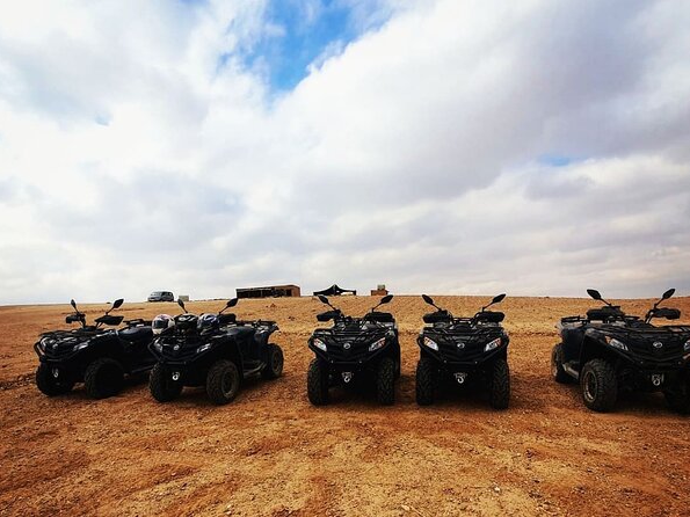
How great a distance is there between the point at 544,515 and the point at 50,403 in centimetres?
967

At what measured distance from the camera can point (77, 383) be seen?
11.2 meters

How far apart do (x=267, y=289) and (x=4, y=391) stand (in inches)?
1327

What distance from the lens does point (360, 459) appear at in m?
5.58

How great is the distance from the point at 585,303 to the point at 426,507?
28.1 m

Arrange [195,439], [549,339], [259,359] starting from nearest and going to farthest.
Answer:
[195,439] → [259,359] → [549,339]

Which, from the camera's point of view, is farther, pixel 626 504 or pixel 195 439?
pixel 195 439

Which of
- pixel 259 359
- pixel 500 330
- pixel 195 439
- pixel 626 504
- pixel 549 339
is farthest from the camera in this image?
pixel 549 339

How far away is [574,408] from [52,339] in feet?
34.8

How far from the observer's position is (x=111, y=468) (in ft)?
18.9

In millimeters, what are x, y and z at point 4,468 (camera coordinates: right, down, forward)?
(-4508, 2789, 6008)

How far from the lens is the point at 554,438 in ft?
20.2

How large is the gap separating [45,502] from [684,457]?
24.0ft

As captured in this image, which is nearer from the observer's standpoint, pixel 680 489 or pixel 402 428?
pixel 680 489

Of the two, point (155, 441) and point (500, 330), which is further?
point (500, 330)

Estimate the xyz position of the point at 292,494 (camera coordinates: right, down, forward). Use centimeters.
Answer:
(-54, 245, 471)

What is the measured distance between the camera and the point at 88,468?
5820mm

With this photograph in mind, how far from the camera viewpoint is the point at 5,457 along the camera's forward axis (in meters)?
6.47

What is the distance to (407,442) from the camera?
6.12 m

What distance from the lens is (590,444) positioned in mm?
5924

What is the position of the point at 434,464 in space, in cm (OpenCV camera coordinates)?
(105, 242, 534)

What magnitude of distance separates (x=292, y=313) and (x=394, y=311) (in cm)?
612

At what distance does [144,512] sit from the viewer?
4.54 m
